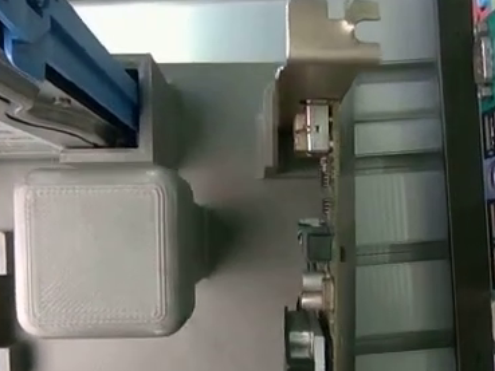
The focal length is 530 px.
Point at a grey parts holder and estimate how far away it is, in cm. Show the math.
Location: (109, 236)
Opposite edges: (110, 165), (110, 336)
Size in the image = 336 - 165 = 171 px
Physical size ~ 2.9 cm
Distance from the camera = focal length * physical size / size in the image = 530 * 2.9 / 171 = 9.0 cm
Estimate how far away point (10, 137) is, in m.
0.164
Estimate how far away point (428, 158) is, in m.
0.232
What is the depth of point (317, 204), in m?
0.228
